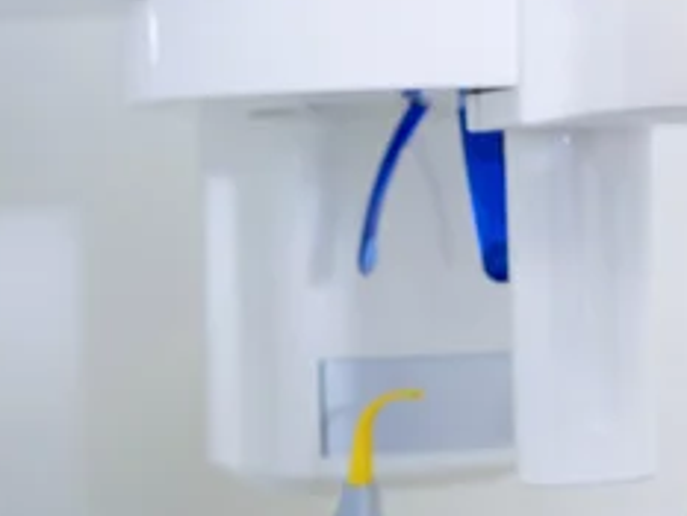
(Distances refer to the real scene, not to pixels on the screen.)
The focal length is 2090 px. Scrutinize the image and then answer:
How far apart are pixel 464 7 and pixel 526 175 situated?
12 cm

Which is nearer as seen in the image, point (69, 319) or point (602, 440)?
point (602, 440)

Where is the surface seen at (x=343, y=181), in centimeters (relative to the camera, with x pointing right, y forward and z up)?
(0, 143, 5)

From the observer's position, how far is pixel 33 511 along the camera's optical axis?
1.96 meters

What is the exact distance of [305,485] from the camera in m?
1.48

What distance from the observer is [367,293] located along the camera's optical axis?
1.43 m

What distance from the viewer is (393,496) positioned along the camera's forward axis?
1897 millimetres

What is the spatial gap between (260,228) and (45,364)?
565 millimetres

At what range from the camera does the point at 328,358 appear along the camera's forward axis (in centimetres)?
144

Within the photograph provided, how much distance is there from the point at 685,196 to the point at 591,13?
0.62 m

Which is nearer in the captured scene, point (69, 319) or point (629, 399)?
point (629, 399)

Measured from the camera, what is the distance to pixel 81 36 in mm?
1946

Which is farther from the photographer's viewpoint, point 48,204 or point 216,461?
point 48,204

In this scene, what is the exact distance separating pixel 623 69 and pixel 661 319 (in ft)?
2.09

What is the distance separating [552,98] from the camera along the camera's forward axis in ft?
4.12

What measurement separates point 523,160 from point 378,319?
0.59 feet

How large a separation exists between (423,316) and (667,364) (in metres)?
0.49

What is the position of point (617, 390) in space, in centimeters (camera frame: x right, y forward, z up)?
(18, 136, -9)

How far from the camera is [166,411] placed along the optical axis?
1.94 meters

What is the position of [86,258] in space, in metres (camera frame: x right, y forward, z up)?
(-0.23, 1.95, 0.00)

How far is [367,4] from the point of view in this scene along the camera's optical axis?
4.15ft
